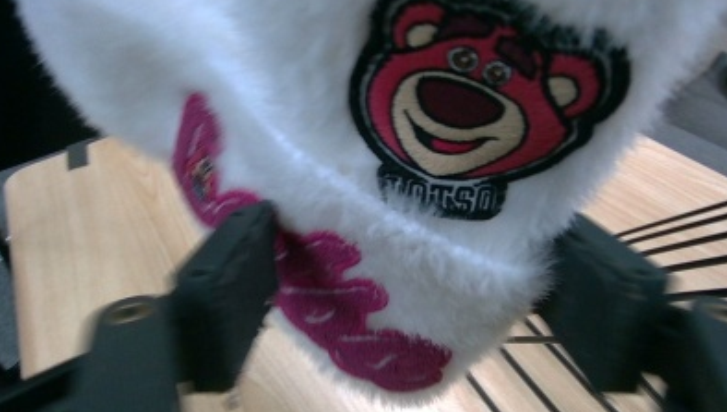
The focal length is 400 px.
(1) How far are pixel (187, 242) and pixel (152, 324) from each other? Use cm. Leave out the unit.
Solution: 32.7
(2) closest to cam between pixel (152, 324) and pixel (517, 235)?
Solution: pixel (152, 324)
(3) Which one is deeper in the image, pixel (187, 242) or the brim at (410, 292)?
Solution: pixel (187, 242)
(4) So how far away from us is pixel (240, 399) in this picture? Use cm. Leave out the unit.
Solution: 27.0
(5) Depth of pixel (414, 231) from the viewer? Use cm. Leave out the unit.
Solution: 10.4
(6) What distance separates pixel (392, 124) from the camera? Use cm. Leave out the unit.
Solution: 9.7
